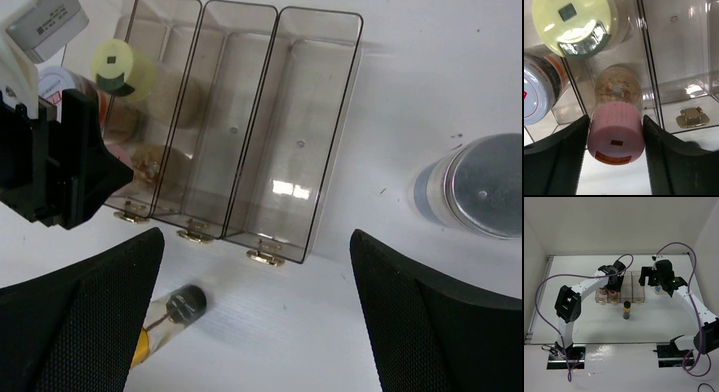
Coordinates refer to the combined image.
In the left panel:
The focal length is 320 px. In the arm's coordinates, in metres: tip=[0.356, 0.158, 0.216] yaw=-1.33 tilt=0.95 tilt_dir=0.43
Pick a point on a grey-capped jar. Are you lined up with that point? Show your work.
Grey-capped jar: pixel (473, 188)
Spot straight below the gripper: (313, 222)
Error right in the picture ≈ 0.107 m
Error up in the picture ≈ 0.023 m
Picture right, in the arm's axes = (cos(yaw), sin(yaw)) = (cos(-1.33), sin(-1.33)) = (0.238, -0.971)
Picture up, in the arm's axes = (-sin(yaw), cos(yaw)) = (0.971, 0.238)
Move = error right × picture right + error up × picture up = 0.107 × (0.238, -0.971) + 0.023 × (0.971, 0.238) = (0.048, -0.098) m
Target = tip + move = (0.356, 0.158) + (0.048, -0.098) = (0.404, 0.060) m
Distance to move = √(0.048² + (-0.098)²) = 0.109 m
Lined up (within 0.02 m)? 0.109 ≥ 0.02, so no
